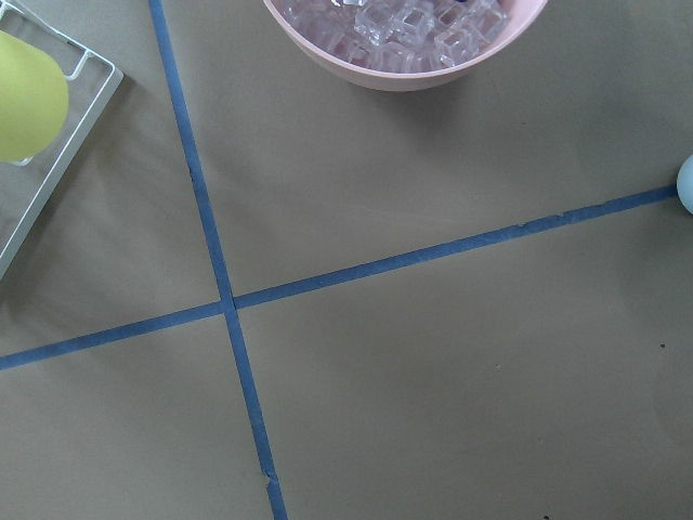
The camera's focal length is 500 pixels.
Tell me if pixel x=17, y=86 is farther away than pixel x=517, y=209. Return a boolean.
False
Give me the range from the camera to pixel x=620, y=381. [millimetres]
Close to 382 millimetres.
Camera distance of pixel x=356, y=424 in millimetres?
Roughly 381 millimetres.
Judge whether pixel x=561, y=195 lies more than 200 millimetres away from the camera. Return a boolean.
True
What's the range from the camera to pixel x=39, y=156 in millimetres?
Maybe 385 millimetres.
Compute the depth of pixel x=109, y=364 in camera coordinates. [millimetres]
383 millimetres or so.
